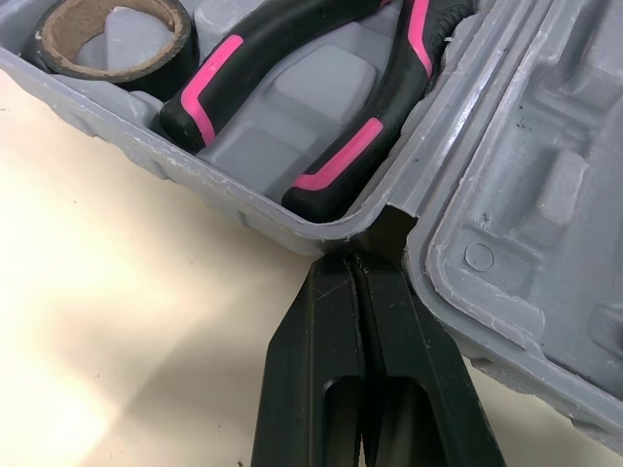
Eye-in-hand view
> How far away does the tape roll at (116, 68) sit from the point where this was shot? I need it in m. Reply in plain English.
It's 0.108 m away.
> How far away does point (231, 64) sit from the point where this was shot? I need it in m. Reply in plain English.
It's 0.104 m away.
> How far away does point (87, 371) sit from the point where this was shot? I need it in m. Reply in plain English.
It's 0.086 m away.
